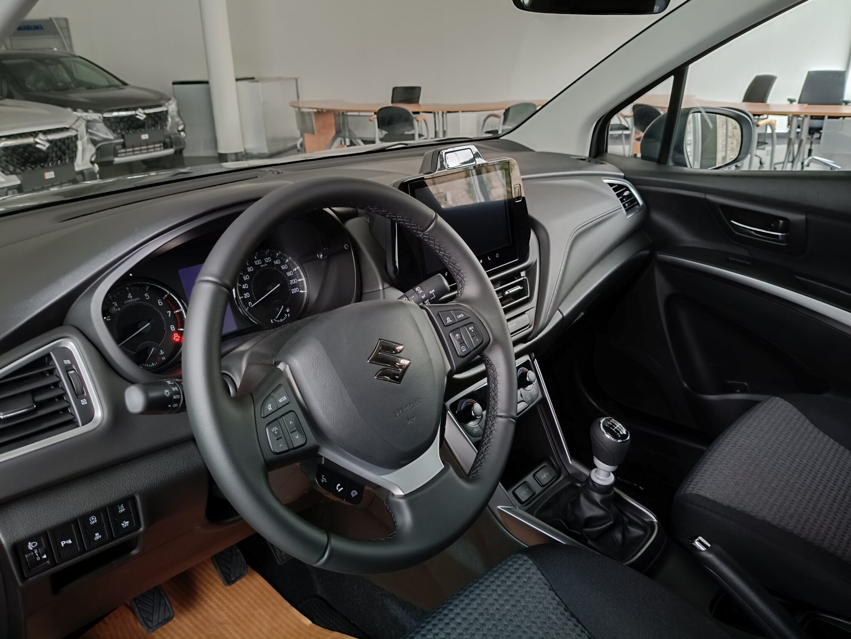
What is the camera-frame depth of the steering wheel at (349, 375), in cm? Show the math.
Edges: (349, 176), (349, 575)
Physical span across the line of sight ≈ 38.7 cm
Apparent span = 575 - 176 = 399 px
Focal length ≈ 640 px
Depth = focal length · physical span / apparent span = 640 · 38.7 / 399 = 62.1 cm
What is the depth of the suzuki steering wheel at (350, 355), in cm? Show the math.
Edges: (348, 178), (350, 575)
Physical span across the line of sight ≈ 38.6 cm
Apparent span = √((350 - 348)² + (575 - 178)²) = 397 px
Depth = focal length · physical span / apparent span = 640 · 38.6 / 397 = 62.2 cm
